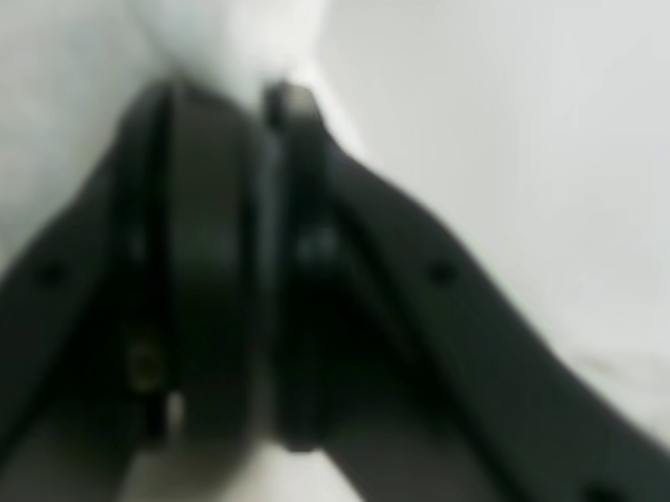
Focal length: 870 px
1. which is nearer, pixel x=68, y=3 or pixel x=179, y=382
pixel x=179, y=382
2. is the camera less than 0.05 m away from pixel x=257, y=252
(Y/N)
N
3. whats closer to the camera pixel x=550, y=187 or pixel x=537, y=456
pixel x=537, y=456
